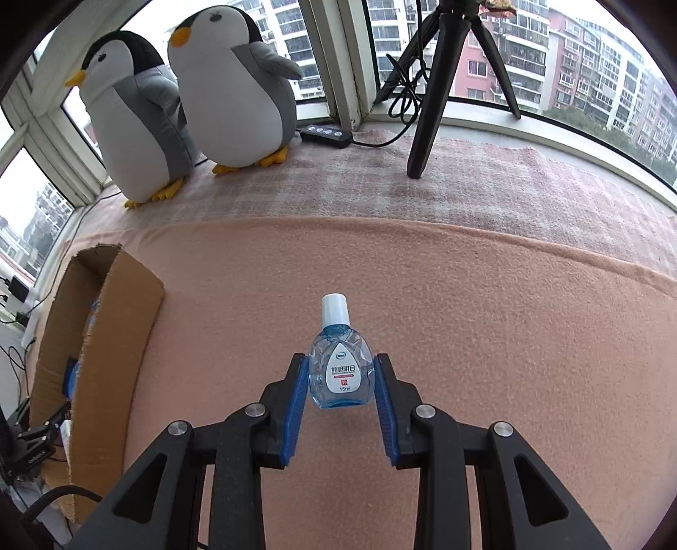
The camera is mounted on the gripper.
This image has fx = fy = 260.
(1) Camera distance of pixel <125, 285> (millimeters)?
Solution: 156 millimetres
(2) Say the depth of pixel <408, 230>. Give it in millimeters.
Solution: 185 millimetres
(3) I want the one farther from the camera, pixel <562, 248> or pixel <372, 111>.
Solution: pixel <372, 111>
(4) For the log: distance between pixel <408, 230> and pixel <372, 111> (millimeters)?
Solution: 192 millimetres
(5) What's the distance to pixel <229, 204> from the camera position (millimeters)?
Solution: 247 millimetres
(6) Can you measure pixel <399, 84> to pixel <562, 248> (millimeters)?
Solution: 238 millimetres
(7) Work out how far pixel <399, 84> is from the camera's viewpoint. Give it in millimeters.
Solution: 219 millimetres
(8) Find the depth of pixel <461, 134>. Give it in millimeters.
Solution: 241 millimetres
